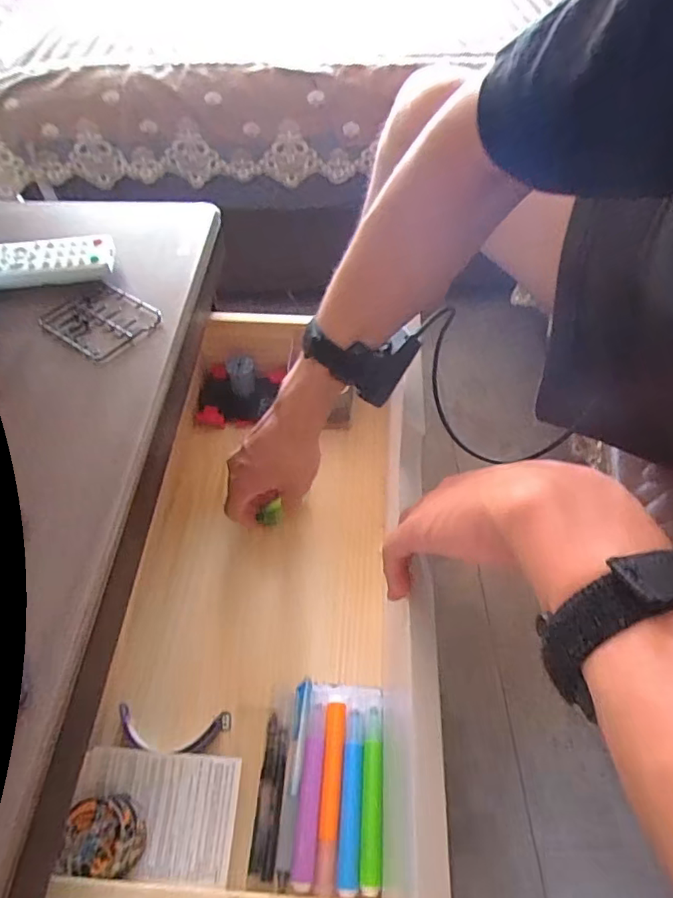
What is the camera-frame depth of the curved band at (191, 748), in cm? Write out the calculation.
Edge pixels: (119, 721), (230, 730)
Actual size across the view ≈ 9.2 cm
Apparent size = √((230 - 119)² + (730 - 721)²) = 111 px
Focal length ≈ 530 px
Depth = focal length × actual size / apparent size = 530 × 9.2 / 111 = 43.9 cm
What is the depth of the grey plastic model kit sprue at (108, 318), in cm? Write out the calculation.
Edge pixels: (40, 326), (161, 314)
Actual size across the view ≈ 10.3 cm
Apparent size = √((161 - 40)² + (326 - 314)²) = 122 px
Depth = focal length × actual size / apparent size = 530 × 10.3 / 122 = 44.7 cm
